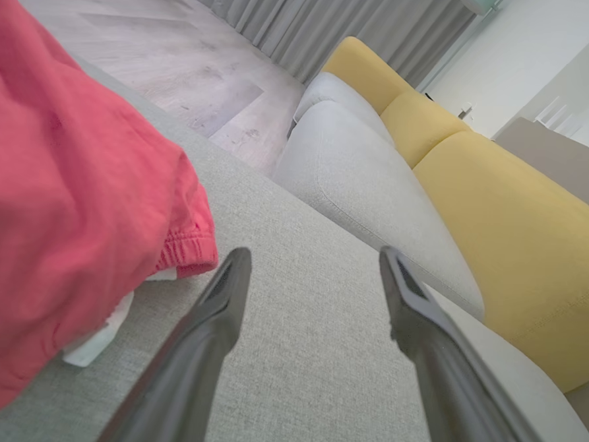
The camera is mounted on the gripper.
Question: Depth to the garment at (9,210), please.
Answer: 0.090 m

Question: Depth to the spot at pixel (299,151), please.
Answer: 0.891 m

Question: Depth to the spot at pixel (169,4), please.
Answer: 2.354 m

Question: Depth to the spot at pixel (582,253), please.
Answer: 0.684 m

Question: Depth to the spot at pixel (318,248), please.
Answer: 0.349 m

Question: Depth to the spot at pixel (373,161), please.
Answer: 0.935 m

